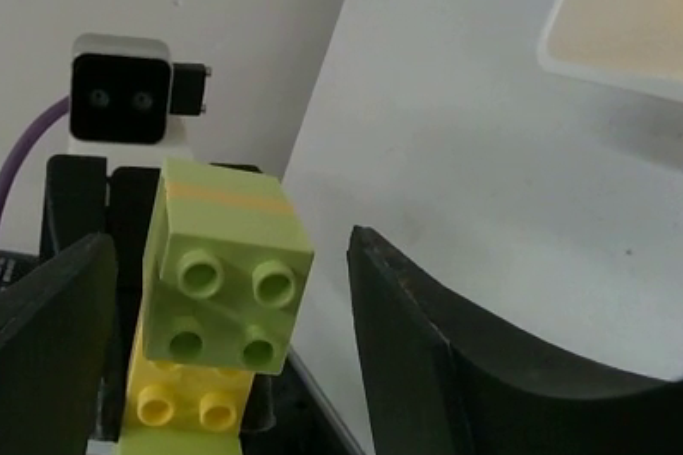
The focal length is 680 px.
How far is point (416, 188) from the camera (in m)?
0.525
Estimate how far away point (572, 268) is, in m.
0.366
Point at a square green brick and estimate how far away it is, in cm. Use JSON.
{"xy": [227, 261], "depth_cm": 14.5}
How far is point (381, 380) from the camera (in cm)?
11.1
